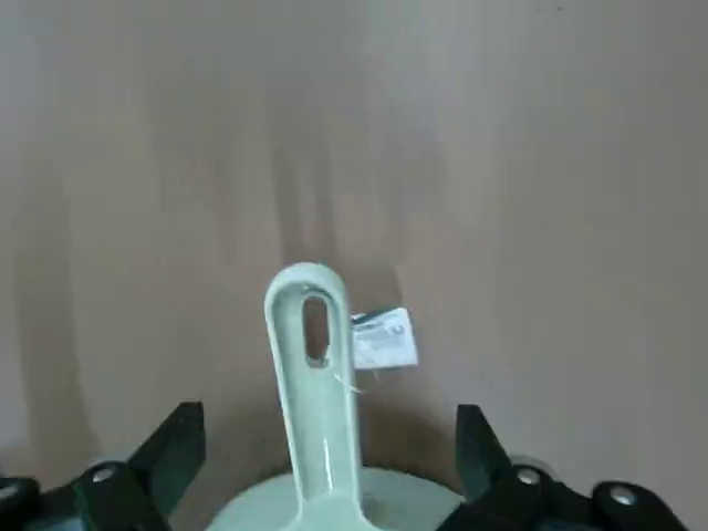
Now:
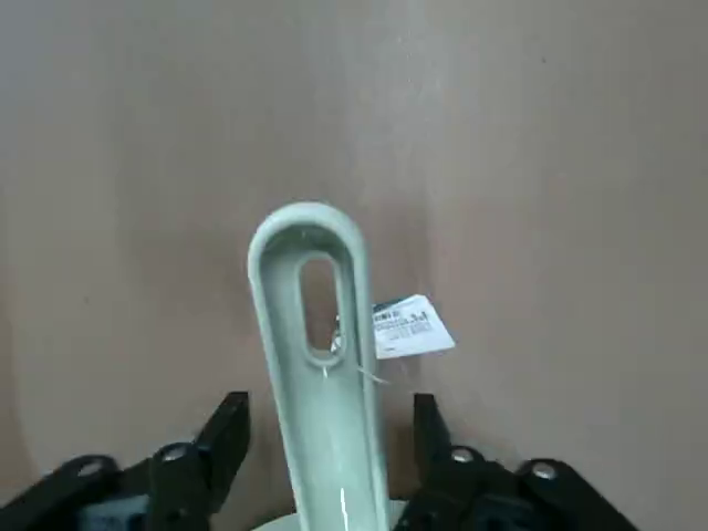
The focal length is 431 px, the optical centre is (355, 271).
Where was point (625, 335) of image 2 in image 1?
[569, 353]
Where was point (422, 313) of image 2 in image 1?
[399, 327]
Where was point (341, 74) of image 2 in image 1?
[343, 128]
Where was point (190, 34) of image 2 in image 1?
[219, 90]
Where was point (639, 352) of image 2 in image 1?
[580, 367]
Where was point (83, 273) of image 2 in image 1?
[129, 282]
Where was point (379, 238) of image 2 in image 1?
[370, 265]
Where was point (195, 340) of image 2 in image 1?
[218, 340]
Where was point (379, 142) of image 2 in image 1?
[373, 186]
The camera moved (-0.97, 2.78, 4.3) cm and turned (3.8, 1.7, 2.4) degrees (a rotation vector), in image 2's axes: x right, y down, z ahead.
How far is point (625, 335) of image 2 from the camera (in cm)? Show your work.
Same point in image 1: (569, 353)
Lens distortion: small
Corrected for the turn = (569, 353) rotated by (-3.8, -1.7, -2.4) degrees = (560, 373)
Shift in x = 560 - 625 = -65 px
Pixels from centre = 560 - 355 = 205 px
Depth = (focal length · move right - pixels from centre · move ahead) / shift = (431 · (-0.97) - 205 · 4.3) / (-65) = (-418.07 - 881.5) / (-65) = -1299.57 / (-65) = 20.0 cm
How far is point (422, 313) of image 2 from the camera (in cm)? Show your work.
Same point in image 1: (399, 327)
Lens distortion: small
Corrected for the turn = (399, 327) rotated by (-3.8, -1.7, -2.4) degrees = (389, 355)
Shift in y = 355 - 313 = 42 px
Pixels from centre = 355 - 271 = 84 px
Depth = (focal length · move down - pixels from centre · move ahead) / shift = (431 · 2.78 - 84 · 4.3) / 42 = (1198.18 - 361.2) / 42 = 836.98 / 42 = 19.9 cm
